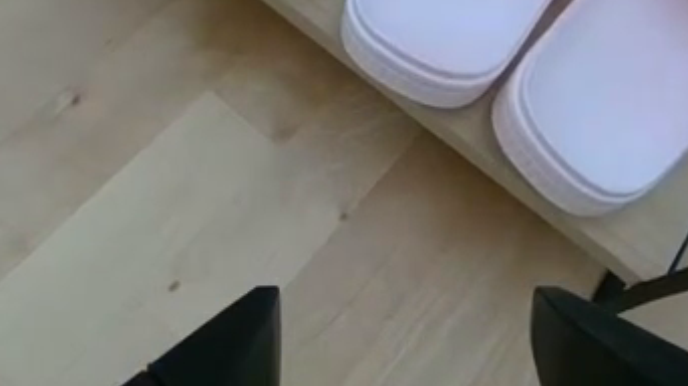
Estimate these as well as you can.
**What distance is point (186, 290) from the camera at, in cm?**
about 29.4 cm

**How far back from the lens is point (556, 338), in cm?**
about 9.6 cm

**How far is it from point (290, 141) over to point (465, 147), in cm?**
about 8.8 cm

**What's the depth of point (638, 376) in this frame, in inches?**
about 2.9 in

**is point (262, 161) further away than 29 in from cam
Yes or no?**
no

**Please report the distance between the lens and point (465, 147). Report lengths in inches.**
about 11.7 in

